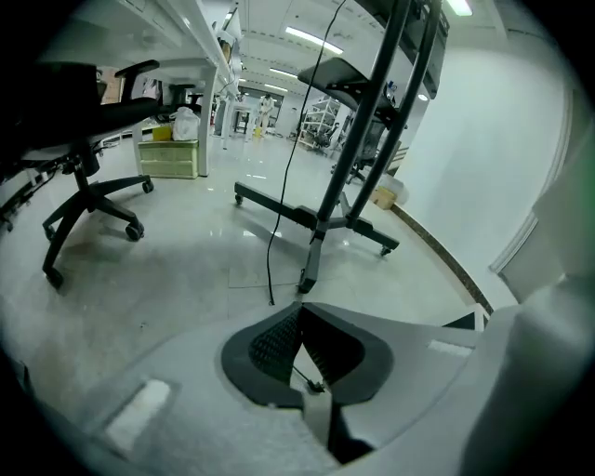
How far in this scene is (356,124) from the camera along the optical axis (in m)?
0.31

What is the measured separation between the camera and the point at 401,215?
137.9 cm

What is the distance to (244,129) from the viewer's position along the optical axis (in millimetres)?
3398

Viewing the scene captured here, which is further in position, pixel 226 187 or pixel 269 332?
pixel 226 187

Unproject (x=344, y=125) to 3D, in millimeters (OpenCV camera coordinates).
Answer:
(1429, -3471, 3622)

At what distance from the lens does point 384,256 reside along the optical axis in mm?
681

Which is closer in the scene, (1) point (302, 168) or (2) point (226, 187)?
(2) point (226, 187)

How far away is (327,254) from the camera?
566 mm

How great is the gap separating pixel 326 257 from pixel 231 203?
518 millimetres

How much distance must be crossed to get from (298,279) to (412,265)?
0.74 m

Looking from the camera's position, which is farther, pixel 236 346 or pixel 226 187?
pixel 226 187

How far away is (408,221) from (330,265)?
135.1cm

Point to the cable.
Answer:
[281,198]

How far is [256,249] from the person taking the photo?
471 mm

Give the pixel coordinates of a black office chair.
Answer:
(84,138)

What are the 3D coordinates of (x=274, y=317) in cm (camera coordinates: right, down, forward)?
(-1.5, 5.2, 8.0)

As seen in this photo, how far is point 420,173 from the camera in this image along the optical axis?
1125 millimetres

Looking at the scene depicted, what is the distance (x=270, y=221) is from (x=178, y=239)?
368 mm

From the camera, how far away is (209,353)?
206 mm
